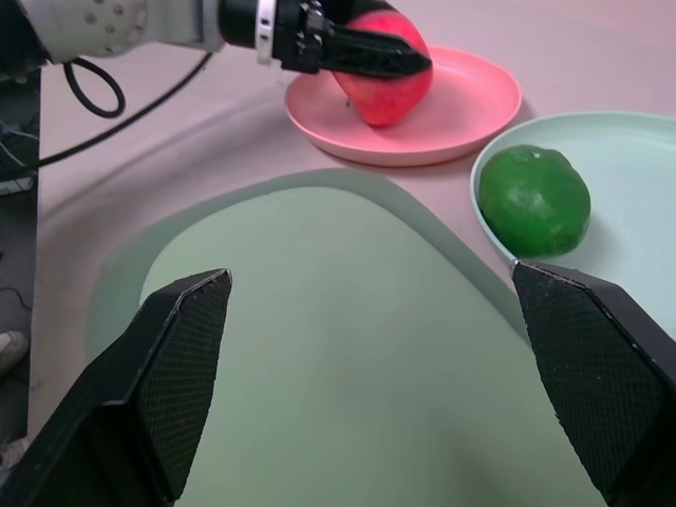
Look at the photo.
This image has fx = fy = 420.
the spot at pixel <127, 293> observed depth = 0.240 meters
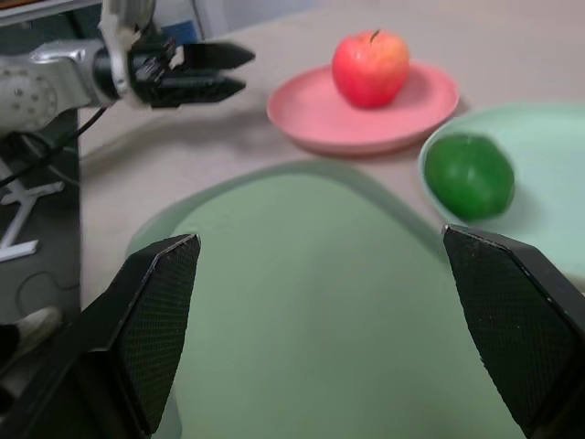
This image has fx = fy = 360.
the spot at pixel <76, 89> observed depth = 0.329 meters
